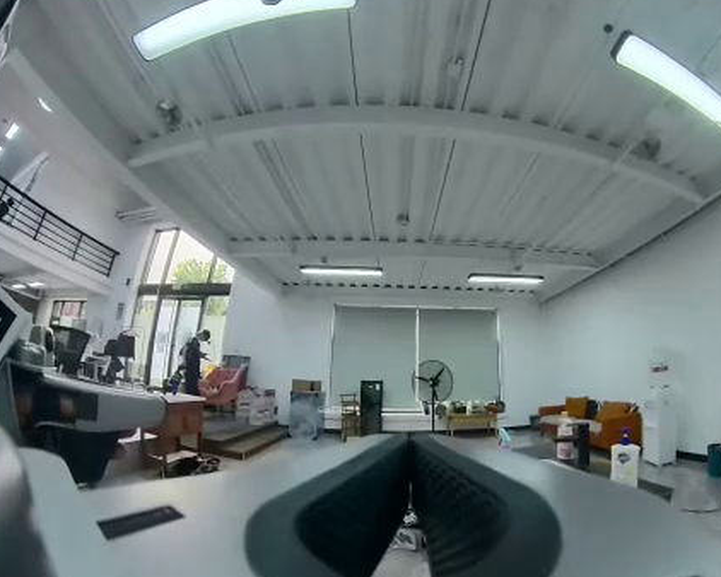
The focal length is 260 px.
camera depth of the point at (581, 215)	220 cm
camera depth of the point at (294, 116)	164 cm
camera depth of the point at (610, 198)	182 cm
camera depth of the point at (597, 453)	198 cm
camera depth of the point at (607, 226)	221 cm
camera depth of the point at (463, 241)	318 cm
